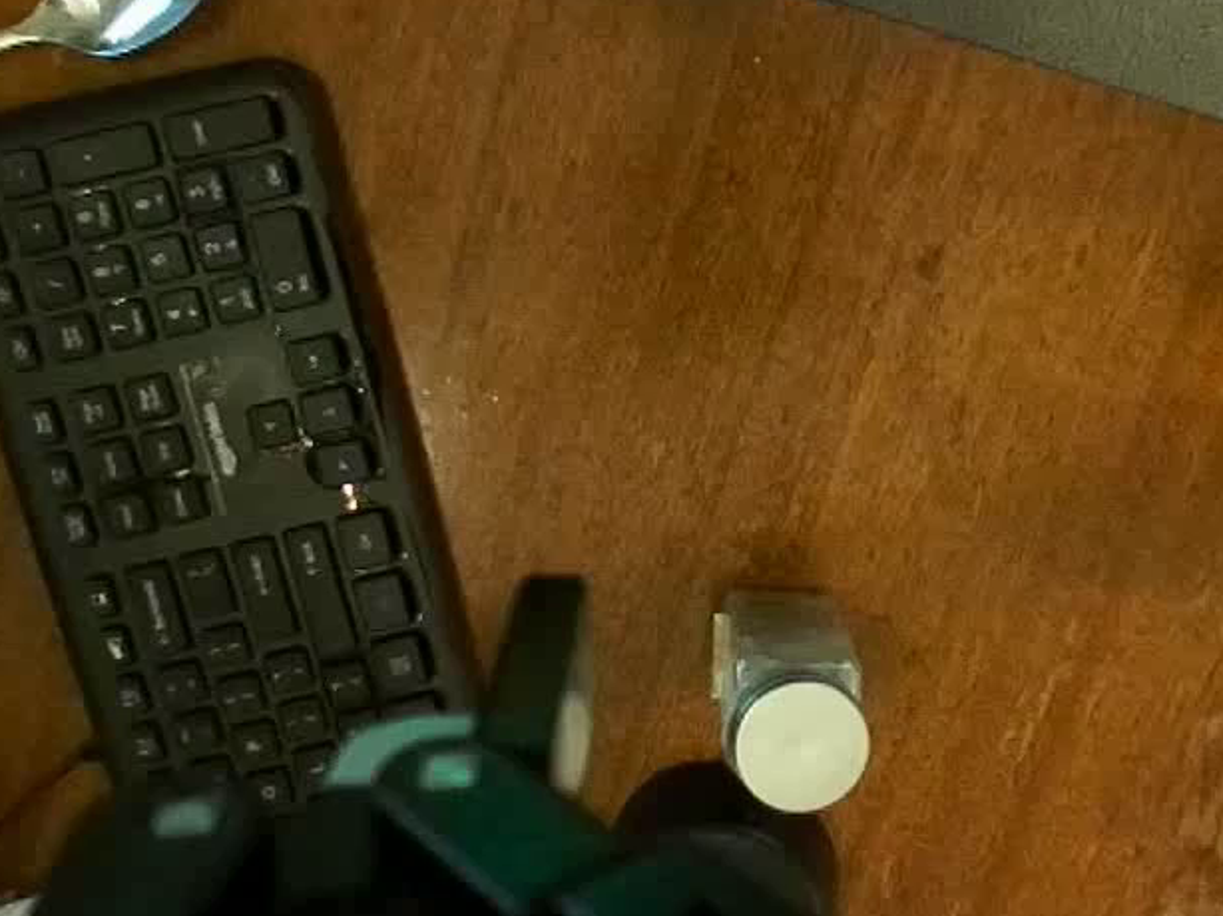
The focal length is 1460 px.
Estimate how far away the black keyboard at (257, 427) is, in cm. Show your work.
True size ≈ 13.7 cm
Opposite edges: (19, 496), (400, 387)
Apparent size = √((400 - 19)² + (496 - 387)²) = 396 px
Depth = focal length × true size / apparent size = 1460 × 13.7 / 396 = 50.5 cm
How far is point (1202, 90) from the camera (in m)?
1.289
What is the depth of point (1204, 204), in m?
0.527
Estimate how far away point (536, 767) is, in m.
0.123
